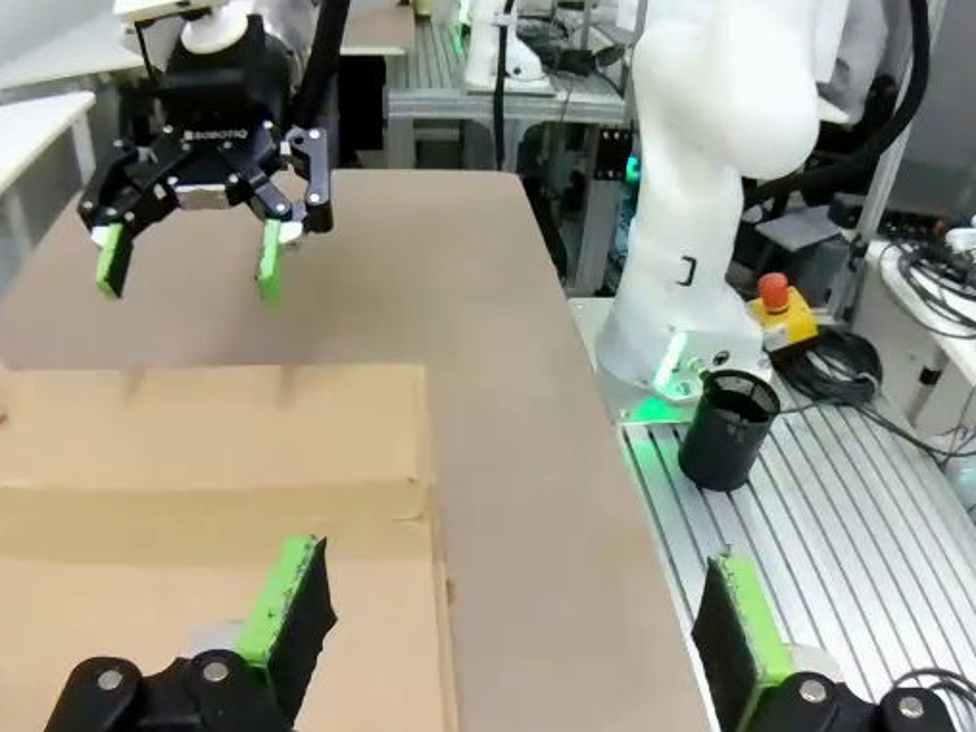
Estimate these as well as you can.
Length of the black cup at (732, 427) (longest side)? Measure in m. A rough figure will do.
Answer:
I'd put the black cup at (732, 427) at 0.13 meters.
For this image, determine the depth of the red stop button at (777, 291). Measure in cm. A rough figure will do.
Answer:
80 centimeters, roughly.
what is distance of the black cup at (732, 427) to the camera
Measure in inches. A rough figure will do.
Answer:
Close to 25 inches.
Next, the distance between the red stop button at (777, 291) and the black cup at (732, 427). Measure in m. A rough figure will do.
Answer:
Roughly 0.25 meters.
